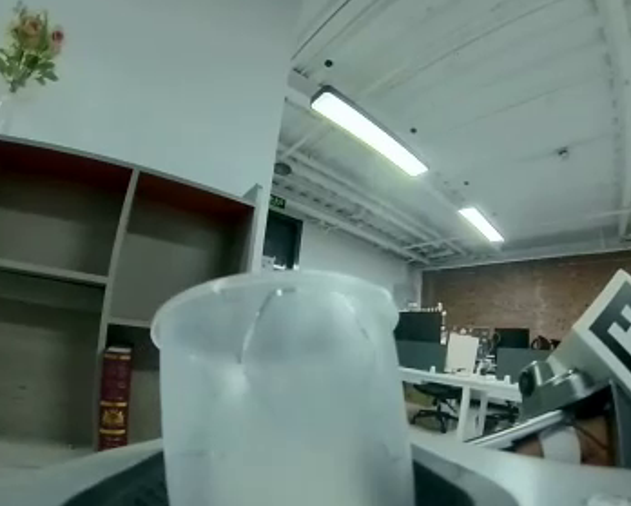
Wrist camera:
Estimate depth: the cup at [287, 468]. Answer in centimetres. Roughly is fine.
6 centimetres from the camera.

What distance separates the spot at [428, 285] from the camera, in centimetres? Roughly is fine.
Roughly 567 centimetres from the viewpoint.

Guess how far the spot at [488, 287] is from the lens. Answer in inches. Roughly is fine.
Roughly 186 inches.

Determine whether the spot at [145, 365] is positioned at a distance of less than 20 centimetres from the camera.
no

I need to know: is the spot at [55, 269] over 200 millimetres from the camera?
yes

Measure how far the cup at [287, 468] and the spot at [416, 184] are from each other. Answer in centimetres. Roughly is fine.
They're about 367 centimetres apart.

